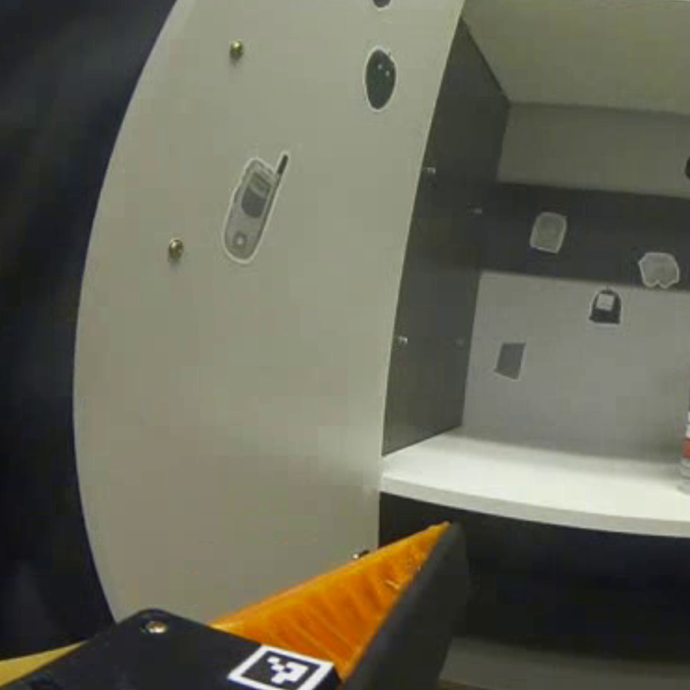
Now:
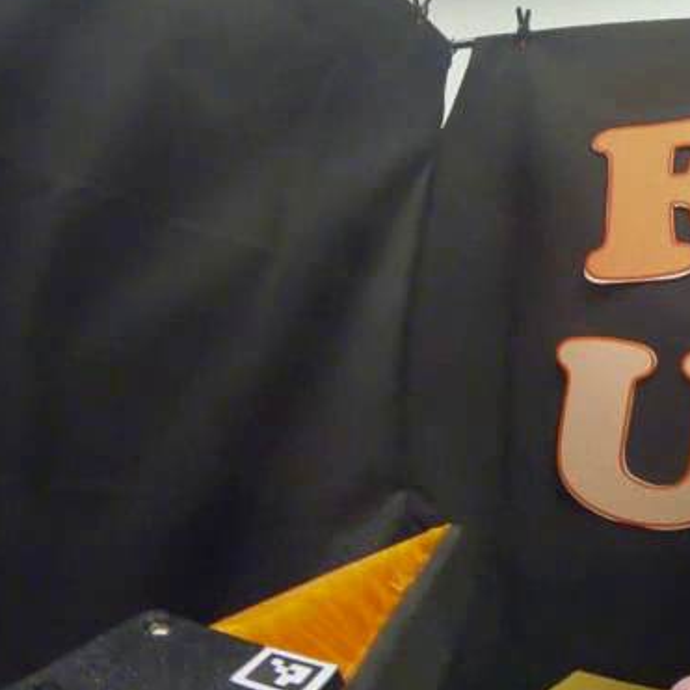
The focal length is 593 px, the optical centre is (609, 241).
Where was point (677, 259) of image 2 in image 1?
hidden
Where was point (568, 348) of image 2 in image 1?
hidden
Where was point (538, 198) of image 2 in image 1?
hidden
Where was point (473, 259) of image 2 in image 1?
hidden
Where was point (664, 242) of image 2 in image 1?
hidden
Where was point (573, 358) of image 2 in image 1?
hidden
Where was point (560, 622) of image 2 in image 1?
hidden
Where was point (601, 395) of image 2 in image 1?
hidden
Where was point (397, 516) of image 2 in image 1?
hidden
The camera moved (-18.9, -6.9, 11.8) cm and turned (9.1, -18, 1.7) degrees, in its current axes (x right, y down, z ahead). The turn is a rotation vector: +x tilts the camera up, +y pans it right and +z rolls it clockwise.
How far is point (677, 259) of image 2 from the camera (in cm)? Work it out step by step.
Match in image 1: hidden, so can't triangulate
Estimated depth ≈ 100.1 cm
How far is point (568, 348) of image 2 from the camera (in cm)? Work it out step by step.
Match in image 1: hidden, so can't triangulate
Estimated depth ≈ 102.3 cm
